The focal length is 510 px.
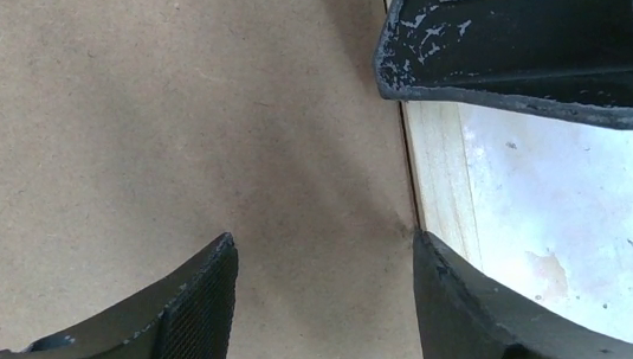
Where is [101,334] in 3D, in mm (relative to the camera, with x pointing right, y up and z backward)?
(-32, -23, -76)

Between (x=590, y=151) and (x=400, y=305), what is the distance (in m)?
0.080

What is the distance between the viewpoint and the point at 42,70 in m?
0.143

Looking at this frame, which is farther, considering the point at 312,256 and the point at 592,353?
the point at 312,256

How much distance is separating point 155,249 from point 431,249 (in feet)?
0.267

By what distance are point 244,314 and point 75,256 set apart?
2.09 inches

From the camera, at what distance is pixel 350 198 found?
0.155m

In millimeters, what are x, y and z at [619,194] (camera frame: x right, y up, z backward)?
(100, -5, -167)

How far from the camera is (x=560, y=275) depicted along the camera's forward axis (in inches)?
6.65

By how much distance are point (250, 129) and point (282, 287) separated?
49mm

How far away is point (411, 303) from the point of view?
161 mm

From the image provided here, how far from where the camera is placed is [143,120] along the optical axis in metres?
0.147

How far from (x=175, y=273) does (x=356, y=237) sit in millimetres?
63

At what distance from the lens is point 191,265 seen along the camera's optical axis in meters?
0.115

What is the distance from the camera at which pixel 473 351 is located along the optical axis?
0.090m

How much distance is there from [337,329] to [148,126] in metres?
0.084

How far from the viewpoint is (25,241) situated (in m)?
0.150

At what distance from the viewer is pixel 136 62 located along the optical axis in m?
0.144

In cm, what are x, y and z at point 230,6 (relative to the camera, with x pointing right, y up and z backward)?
(-2.4, 4.8, -14.4)

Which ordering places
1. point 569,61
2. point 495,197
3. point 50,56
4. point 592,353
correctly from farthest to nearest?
point 495,197, point 50,56, point 569,61, point 592,353

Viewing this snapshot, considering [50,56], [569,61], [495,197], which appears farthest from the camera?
[495,197]

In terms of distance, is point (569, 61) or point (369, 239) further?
point (369, 239)

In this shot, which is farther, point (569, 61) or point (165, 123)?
point (165, 123)
